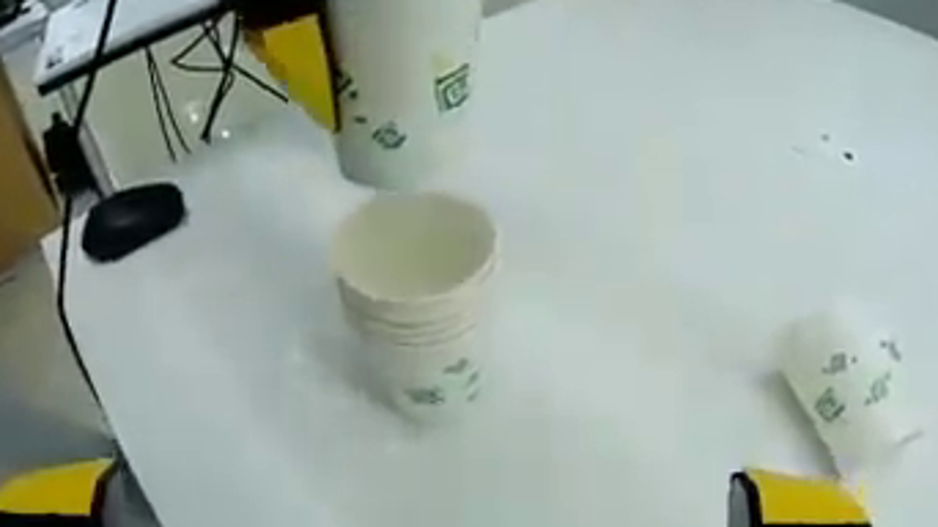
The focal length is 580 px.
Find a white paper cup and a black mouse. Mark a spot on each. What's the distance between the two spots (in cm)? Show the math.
White paper cup: pixel (404, 15), depth: about 18.0 cm
Black mouse: pixel (135, 218), depth: about 44.2 cm
Difference across the image: about 24.6 cm
Depth difference = 44.2 - 18.0 = 26.2 cm
Distance = sqrt(difference across the image^2 + depth difference^2) = sqrt(24.6^2 + 26.2^2) = 35.9 cm
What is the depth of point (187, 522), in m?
0.249
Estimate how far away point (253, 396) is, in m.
0.317
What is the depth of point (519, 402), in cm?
29.8
